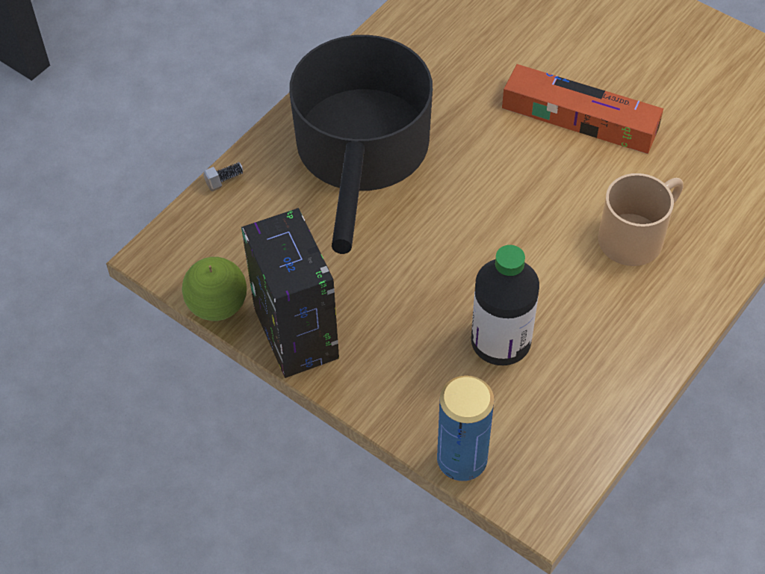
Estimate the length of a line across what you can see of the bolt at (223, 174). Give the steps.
Physical size: about 4.7 cm
Endpoints: (206, 181), (242, 167)
Apparent size = sqrt((242 - 206)^2 + (181 - 167)^2) = 39 px
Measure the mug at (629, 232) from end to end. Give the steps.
Physical size: about 10.6 cm
Endpoints: (619, 263), (649, 175)
Apparent size = sqrt((649 - 619)^2 + (263 - 175)^2) = 93 px
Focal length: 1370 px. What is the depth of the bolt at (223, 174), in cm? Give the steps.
Depth = focal length * physical size / apparent size = 1370 * 4.7 / 39 = 165.1 cm
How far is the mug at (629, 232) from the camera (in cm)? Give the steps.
Depth = focal length * physical size / apparent size = 1370 * 10.6 / 93 = 156.2 cm
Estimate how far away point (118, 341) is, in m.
2.599
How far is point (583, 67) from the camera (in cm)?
176.7
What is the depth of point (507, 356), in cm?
149.9
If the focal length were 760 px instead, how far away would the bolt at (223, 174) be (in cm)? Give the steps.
Depth = focal length * physical size / apparent size = 760 * 4.7 / 39 = 91.6 cm
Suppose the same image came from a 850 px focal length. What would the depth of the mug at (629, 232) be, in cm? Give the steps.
Depth = focal length * physical size / apparent size = 850 * 10.6 / 93 = 96.9 cm
